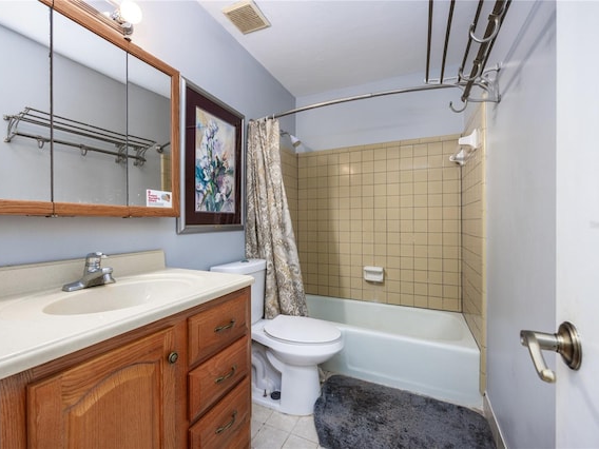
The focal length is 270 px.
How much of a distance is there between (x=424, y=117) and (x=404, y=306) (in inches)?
65.1

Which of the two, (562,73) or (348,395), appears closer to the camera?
(562,73)

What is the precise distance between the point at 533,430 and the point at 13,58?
2.12 m

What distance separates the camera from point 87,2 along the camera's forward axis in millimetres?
1001

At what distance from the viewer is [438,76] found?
2.31m

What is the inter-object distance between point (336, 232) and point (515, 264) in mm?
1623

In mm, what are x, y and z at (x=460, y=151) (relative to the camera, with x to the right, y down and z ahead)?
(1196, -547, 2046)

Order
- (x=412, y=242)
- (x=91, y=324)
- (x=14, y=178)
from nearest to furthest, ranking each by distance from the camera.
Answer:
(x=91, y=324), (x=14, y=178), (x=412, y=242)

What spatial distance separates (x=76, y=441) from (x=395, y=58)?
2666 mm

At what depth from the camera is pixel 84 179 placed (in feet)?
3.24

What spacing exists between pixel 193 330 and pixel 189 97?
123 cm

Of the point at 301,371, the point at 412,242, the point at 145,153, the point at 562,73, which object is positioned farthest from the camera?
the point at 412,242

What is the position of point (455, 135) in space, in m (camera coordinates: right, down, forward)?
(1.28, -0.73, 2.26)

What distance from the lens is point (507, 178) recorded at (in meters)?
1.21

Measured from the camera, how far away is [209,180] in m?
1.61

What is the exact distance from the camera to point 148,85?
4.00 ft

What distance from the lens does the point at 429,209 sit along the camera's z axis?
91.7 inches

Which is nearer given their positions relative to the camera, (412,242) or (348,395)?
(348,395)

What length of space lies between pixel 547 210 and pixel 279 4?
5.49ft

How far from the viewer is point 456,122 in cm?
227

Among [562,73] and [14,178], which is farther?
[14,178]

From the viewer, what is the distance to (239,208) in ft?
6.28

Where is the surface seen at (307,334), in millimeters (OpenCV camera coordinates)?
(42, 645, 1566)
